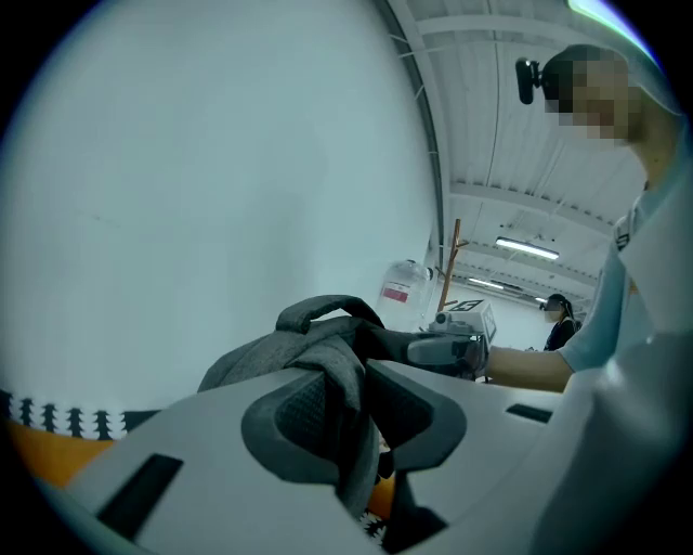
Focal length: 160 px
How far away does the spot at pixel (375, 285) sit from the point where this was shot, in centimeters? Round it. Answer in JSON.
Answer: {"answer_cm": 98}
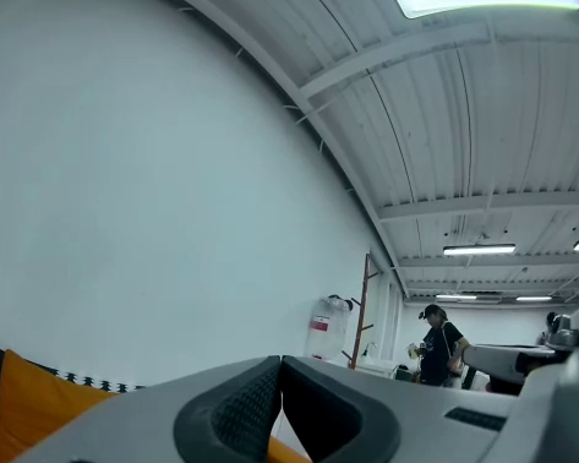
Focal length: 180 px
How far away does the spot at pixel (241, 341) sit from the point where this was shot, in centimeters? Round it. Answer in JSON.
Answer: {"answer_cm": 86}
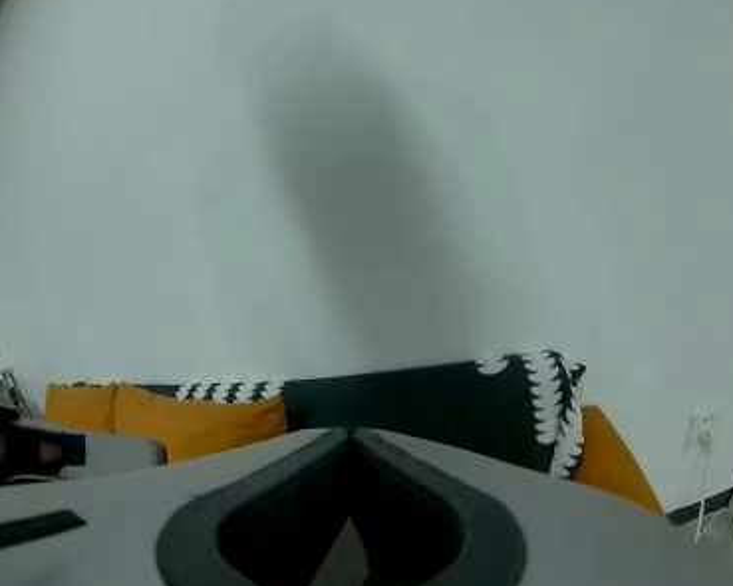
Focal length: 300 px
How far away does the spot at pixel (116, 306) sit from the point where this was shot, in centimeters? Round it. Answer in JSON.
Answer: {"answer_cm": 65}
